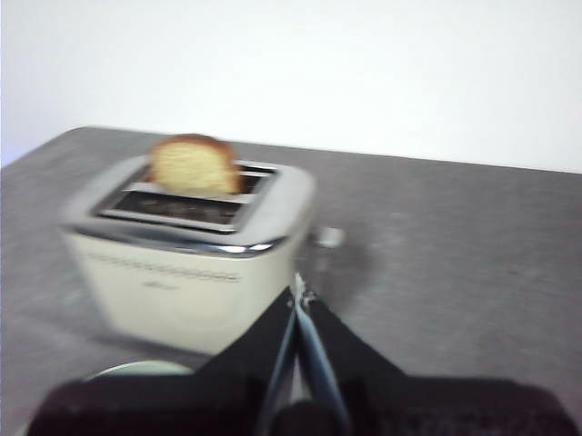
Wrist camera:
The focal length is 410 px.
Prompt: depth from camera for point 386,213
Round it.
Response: 0.67 m

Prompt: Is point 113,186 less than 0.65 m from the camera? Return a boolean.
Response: True

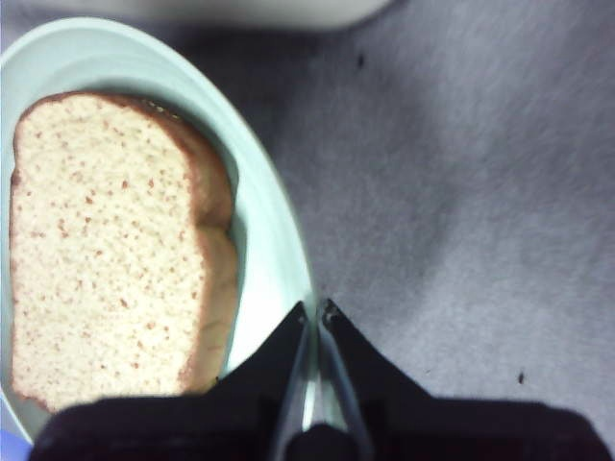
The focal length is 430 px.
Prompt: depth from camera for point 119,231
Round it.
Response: 0.17 m

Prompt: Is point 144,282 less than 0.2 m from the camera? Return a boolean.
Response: True

